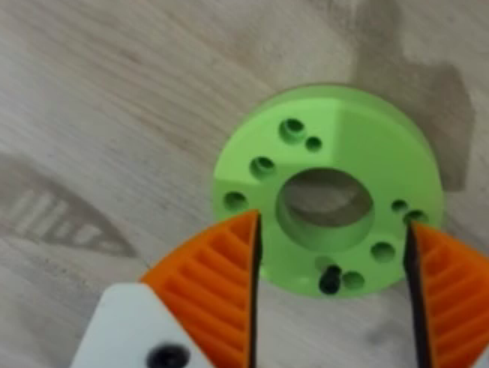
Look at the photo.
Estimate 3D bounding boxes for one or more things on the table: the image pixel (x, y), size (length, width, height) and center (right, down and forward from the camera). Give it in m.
1. green plastic ring: [360, 134], [0.080, 0.075, 0.035], [0.031, 0.000, 0.203] m

